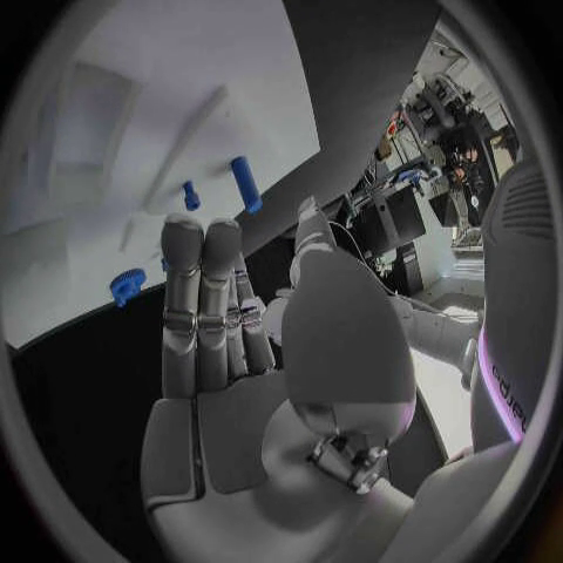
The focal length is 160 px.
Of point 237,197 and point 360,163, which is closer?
point 237,197

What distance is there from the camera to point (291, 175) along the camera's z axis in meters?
0.23

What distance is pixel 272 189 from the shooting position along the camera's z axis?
9.66 inches

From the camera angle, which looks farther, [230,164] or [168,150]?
[230,164]

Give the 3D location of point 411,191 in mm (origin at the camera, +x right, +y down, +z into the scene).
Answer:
(873, -469, 746)

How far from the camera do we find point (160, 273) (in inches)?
10.45

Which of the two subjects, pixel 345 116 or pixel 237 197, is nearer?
pixel 345 116

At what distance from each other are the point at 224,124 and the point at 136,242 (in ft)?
0.47

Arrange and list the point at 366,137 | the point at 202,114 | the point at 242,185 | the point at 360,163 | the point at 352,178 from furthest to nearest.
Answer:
the point at 352,178 → the point at 360,163 → the point at 366,137 → the point at 242,185 → the point at 202,114

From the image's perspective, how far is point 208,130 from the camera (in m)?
0.09

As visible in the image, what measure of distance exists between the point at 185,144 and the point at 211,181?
0.172 feet

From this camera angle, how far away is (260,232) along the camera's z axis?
471 mm

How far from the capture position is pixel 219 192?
16.6 cm

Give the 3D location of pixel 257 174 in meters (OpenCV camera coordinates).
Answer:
(-0.024, -0.104, 0.173)

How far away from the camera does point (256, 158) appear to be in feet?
0.48

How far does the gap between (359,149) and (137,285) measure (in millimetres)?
433

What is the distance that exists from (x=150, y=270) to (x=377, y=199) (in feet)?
3.72

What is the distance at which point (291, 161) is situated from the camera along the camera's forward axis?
0.18 meters

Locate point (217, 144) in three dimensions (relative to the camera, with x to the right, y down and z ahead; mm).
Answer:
(-47, -86, 102)

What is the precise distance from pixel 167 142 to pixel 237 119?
52mm

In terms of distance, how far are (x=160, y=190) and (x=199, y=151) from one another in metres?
0.04

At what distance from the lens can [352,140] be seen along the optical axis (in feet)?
0.64

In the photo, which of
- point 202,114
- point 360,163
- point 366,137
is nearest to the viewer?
point 202,114
